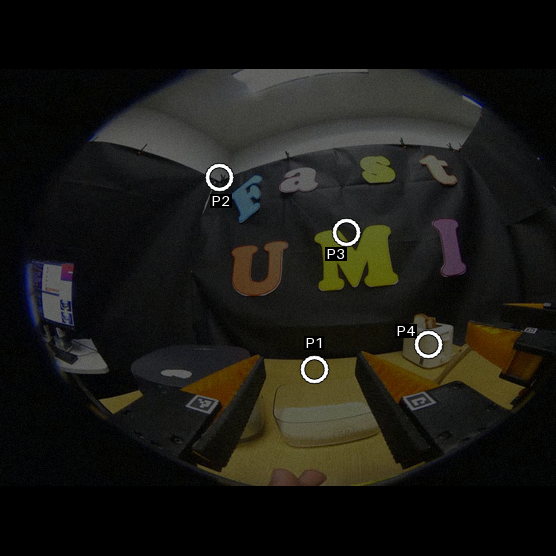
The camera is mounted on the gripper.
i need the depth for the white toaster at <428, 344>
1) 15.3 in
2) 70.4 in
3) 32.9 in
1)
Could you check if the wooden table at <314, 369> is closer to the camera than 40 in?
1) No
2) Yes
2)
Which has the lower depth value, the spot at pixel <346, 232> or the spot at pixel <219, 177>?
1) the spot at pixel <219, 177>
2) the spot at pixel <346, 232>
2)
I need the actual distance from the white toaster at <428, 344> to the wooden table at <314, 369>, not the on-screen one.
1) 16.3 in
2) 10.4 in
1)
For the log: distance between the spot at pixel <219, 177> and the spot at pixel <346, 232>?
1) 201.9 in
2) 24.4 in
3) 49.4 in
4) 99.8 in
3)
